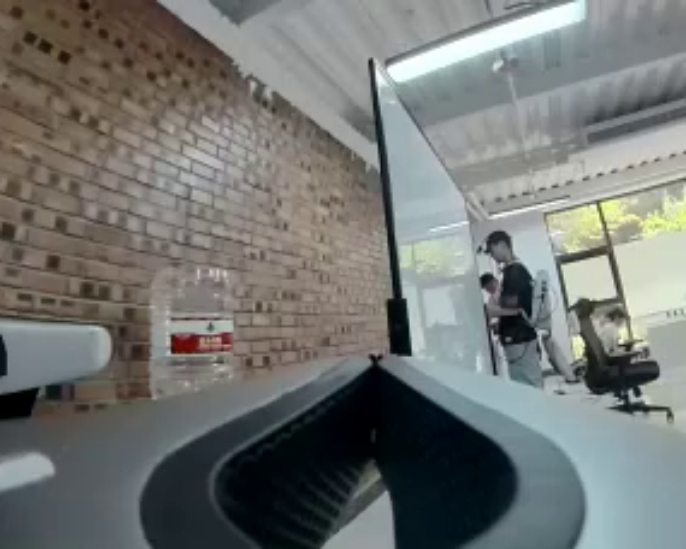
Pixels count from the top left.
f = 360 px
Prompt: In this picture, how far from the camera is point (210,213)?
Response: Point (210,213) sits about 1.35 m away.

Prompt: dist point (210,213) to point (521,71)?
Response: Just about 2.21 m.

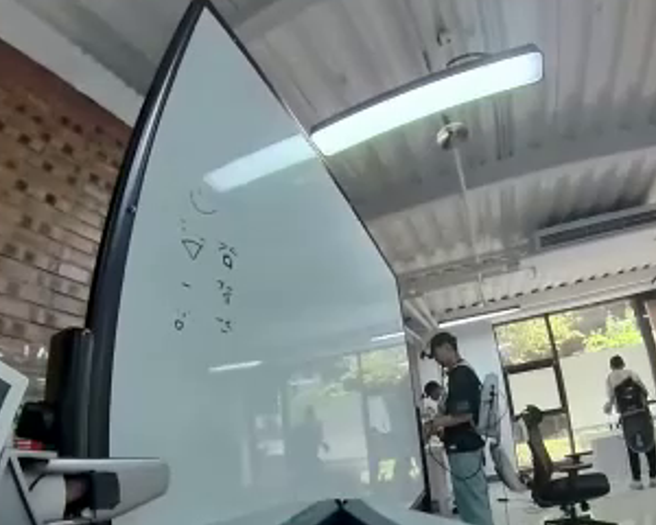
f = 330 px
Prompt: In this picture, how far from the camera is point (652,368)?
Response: Point (652,368) sits about 2.59 m away.

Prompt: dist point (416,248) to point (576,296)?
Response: Just about 2.12 m.

